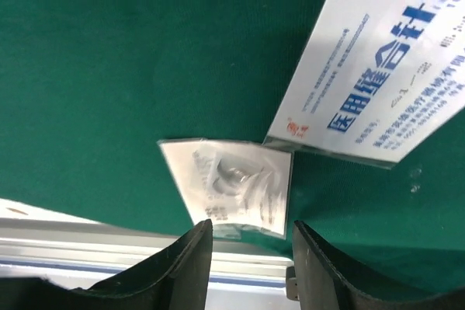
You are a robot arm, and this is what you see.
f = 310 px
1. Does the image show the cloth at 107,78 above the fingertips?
Yes.
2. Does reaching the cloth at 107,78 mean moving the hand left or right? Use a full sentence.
Relative to the gripper, the cloth at 107,78 is on the left.
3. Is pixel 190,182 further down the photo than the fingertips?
No.
